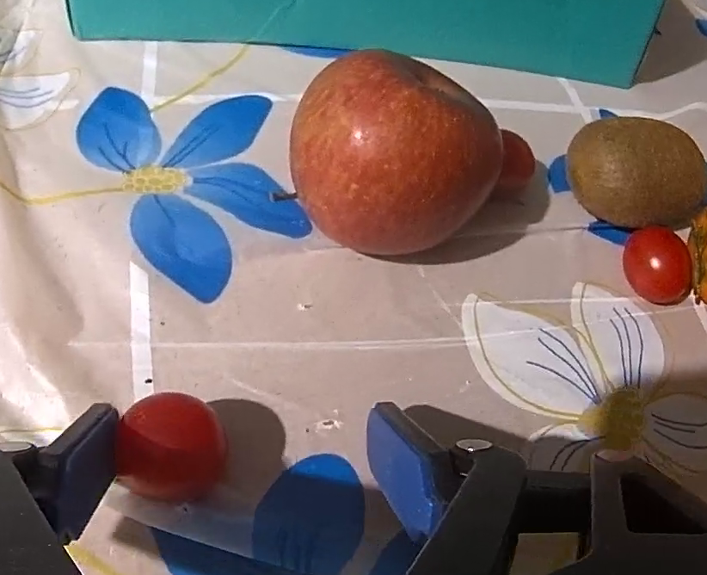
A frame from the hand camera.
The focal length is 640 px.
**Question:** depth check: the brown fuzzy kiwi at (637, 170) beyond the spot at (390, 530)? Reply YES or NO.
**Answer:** YES

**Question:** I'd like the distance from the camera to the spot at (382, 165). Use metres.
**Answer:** 0.169 m

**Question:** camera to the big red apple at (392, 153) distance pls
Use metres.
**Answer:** 0.168 m

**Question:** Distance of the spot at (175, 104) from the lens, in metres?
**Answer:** 0.243 m

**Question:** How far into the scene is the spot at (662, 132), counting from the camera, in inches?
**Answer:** 8.9 in

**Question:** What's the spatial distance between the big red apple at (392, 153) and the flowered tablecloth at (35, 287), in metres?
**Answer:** 0.113 m

